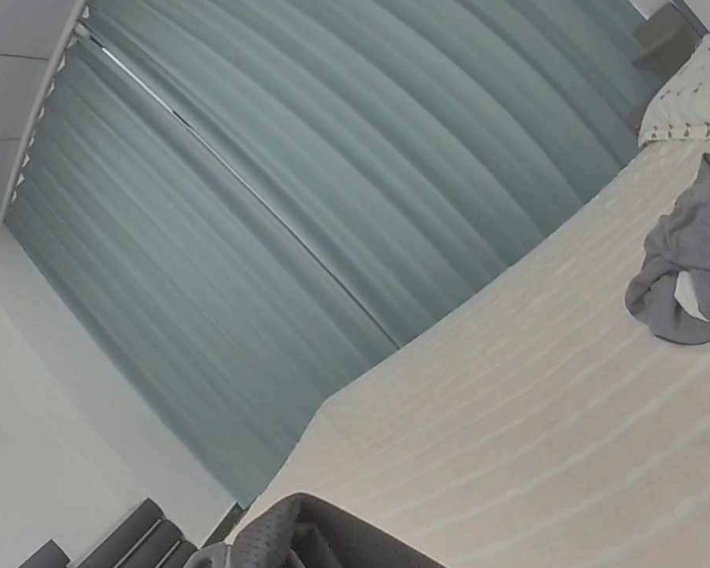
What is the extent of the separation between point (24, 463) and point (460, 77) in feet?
10.173

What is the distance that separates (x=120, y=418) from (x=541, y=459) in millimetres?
2526

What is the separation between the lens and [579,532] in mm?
359

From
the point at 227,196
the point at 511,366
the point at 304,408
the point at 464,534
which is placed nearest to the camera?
the point at 464,534

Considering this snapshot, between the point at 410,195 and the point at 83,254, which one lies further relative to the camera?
the point at 83,254

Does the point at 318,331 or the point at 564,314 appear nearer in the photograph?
the point at 564,314

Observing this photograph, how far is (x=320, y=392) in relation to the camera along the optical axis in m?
2.072

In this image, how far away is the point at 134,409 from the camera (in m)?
2.337

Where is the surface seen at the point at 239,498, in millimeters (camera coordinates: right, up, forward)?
(-734, -1474, 2461)

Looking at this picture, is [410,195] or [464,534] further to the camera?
[410,195]

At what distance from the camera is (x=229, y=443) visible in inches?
92.30

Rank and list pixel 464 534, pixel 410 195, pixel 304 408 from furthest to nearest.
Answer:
pixel 304 408
pixel 410 195
pixel 464 534

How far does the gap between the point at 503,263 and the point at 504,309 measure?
669mm

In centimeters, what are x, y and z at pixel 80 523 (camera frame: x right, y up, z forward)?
(-162.9, -148.6, 183.6)

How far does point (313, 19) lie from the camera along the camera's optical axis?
161.2 cm

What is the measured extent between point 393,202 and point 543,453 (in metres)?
1.366

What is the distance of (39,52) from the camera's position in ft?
5.727

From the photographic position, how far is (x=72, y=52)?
1879 mm

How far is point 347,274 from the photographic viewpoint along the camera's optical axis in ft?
6.167

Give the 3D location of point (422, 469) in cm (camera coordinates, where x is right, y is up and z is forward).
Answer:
(13.2, -31.9, 68.8)

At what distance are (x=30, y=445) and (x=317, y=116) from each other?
2.569 meters

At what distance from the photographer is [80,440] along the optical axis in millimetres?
2070

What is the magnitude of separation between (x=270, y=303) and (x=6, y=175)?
2178mm
